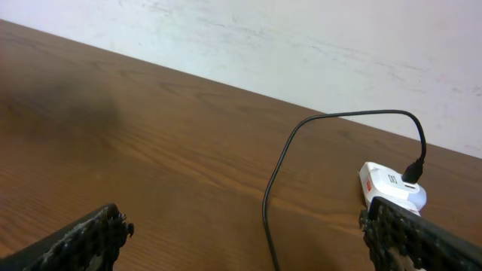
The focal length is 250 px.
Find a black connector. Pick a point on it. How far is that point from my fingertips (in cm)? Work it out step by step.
Where the fingertips would meet: at (238, 223), depth ≈ 9.5 cm
Black connector: at (414, 170), depth ≈ 31.2 cm
Forward = object depth - fingertip depth = 31.2 - 9.5 = 21.7 cm
Right of the fingertips ≈ 22.7 cm
Down from the fingertips ≈ 1.2 cm
Distance = sqrt(forward^2 + right^2 + down^2) = sqrt(21.7^2 + 22.7^2 + 1.2^2) = 31.4 cm
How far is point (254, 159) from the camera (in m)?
0.392
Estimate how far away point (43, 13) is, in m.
0.678
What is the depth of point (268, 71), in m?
0.591
